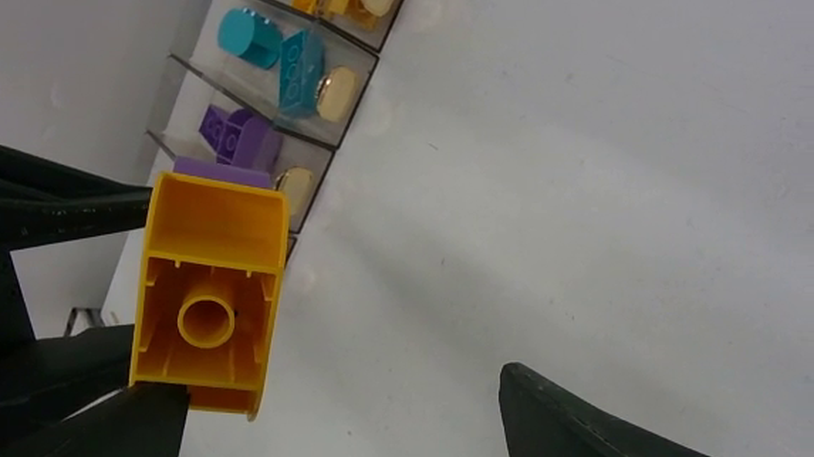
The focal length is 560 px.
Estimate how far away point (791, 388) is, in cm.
23.8
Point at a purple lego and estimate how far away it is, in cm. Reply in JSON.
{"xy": [247, 144], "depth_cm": 47.9}
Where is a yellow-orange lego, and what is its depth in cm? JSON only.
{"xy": [215, 236], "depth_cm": 14.1}
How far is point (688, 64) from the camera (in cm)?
27.6
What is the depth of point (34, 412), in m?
0.16
